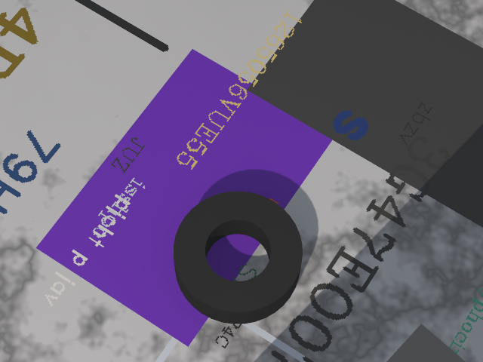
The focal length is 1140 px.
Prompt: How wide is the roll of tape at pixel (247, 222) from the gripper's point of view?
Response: Best guess: 62 mm.

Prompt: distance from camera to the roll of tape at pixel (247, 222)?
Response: Roughly 560 mm from the viewpoint.

